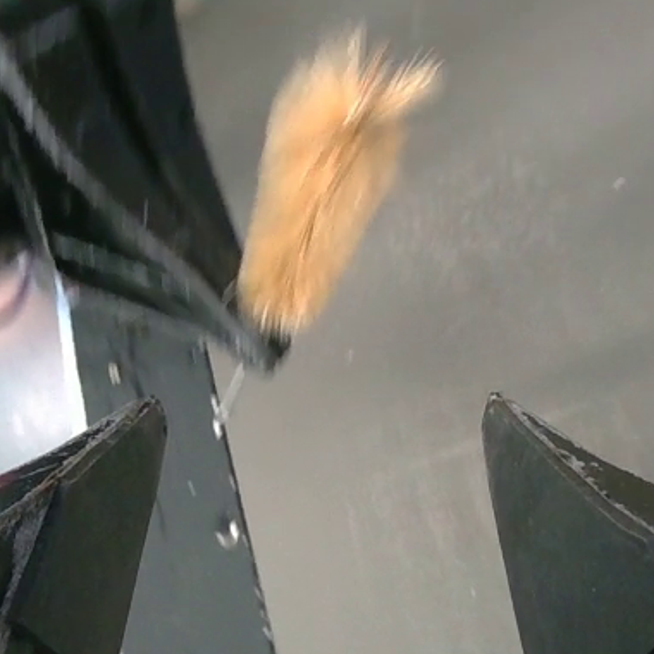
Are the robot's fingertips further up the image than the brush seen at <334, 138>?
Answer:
no
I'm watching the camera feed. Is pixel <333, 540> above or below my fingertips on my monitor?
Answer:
below
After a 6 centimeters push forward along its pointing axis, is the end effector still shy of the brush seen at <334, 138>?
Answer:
no
